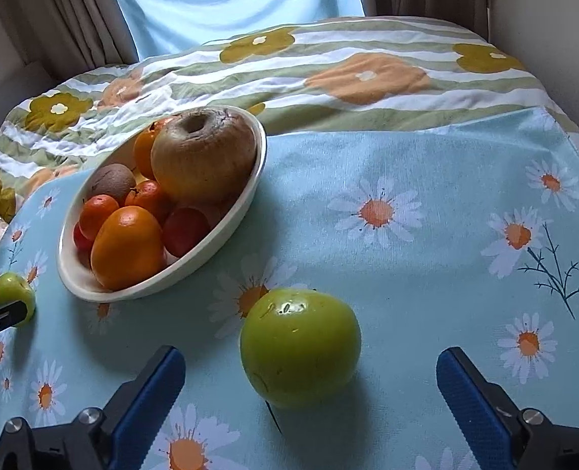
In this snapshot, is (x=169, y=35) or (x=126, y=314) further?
(x=169, y=35)

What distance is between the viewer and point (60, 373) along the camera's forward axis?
0.180 meters

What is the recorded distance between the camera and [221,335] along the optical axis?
17.1cm

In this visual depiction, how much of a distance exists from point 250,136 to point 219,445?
18.4 centimetres

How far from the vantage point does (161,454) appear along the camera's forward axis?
5.29 inches

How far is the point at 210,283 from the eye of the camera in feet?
0.638

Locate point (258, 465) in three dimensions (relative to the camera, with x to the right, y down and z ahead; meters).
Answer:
(-0.017, 0.115, 0.124)

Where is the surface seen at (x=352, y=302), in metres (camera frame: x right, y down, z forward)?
(0.034, 0.037, 0.165)

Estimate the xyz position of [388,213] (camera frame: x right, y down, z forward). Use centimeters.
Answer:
(6.4, -1.4, 19.4)

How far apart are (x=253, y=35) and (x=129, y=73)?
558 mm

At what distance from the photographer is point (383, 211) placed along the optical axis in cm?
19.7

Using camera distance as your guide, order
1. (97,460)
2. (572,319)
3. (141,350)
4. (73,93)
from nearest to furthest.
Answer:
(97,460) → (572,319) → (141,350) → (73,93)

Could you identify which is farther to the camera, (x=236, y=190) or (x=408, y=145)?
(x=408, y=145)

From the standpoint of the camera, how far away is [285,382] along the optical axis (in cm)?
11.0

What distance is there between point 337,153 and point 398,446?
0.206 m

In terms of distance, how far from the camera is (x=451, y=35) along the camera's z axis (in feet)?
2.499

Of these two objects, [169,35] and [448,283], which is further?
[169,35]

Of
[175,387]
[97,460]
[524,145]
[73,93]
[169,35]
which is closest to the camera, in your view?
[97,460]

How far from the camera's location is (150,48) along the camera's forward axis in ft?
4.221

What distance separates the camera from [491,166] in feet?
0.651

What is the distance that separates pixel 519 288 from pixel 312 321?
0.129 meters

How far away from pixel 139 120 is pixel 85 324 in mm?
780

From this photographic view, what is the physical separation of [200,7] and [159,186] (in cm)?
142.8
